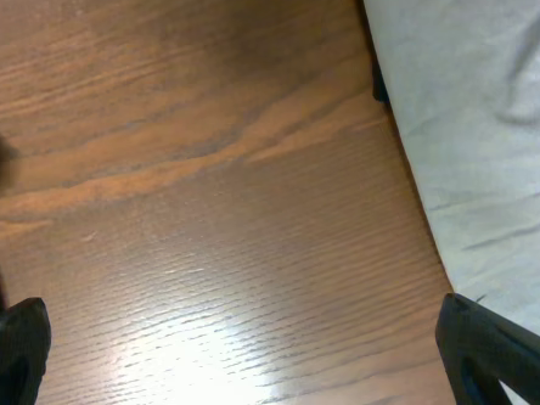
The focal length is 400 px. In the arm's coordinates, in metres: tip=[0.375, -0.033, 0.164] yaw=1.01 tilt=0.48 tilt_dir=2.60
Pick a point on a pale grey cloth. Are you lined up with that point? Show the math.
Pale grey cloth: pixel (504, 39)
Where the gripper would land: (243, 248)
Offset right in the image: about 0.151 m
Offset up in the image: about 0.126 m
Image right, in the arm's axes = (cos(yaw), sin(yaw)) = (cos(1.01), sin(1.01)) = (0.532, 0.847)
Image up, in the arm's axes = (-sin(yaw), cos(yaw)) = (-0.847, 0.532)
Move = offset right * image right + offset up * image up = 0.151 * (0.532, 0.847) + 0.126 * (-0.847, 0.532) = (-0.026, 0.195) m
New position = tip + move = (0.375, -0.033) + (-0.026, 0.195) = (0.349, 0.162) m
Distance to move = sqrt((-0.026)^2 + 0.195^2) = 0.197 m
Lined up (within 0.02 m)? 0.197 >= 0.02, so no
